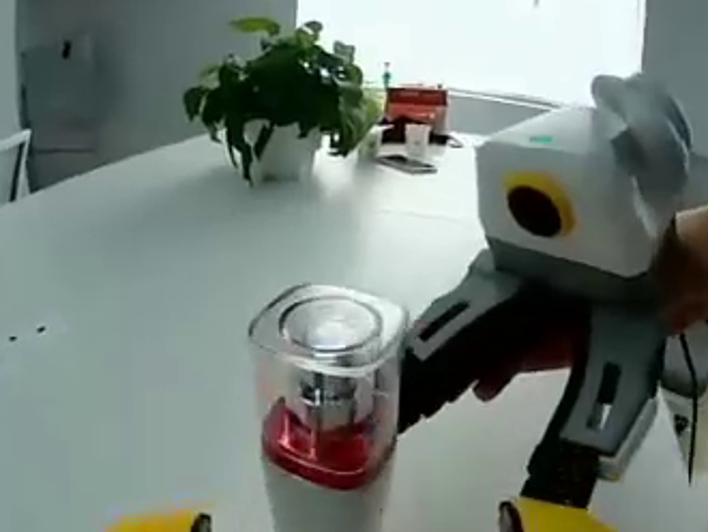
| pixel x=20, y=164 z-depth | 1034 mm |
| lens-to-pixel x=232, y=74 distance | 788 mm |
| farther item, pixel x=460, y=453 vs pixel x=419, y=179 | Pixel x=419, y=179 |
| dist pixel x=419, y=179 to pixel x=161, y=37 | 2298 mm |
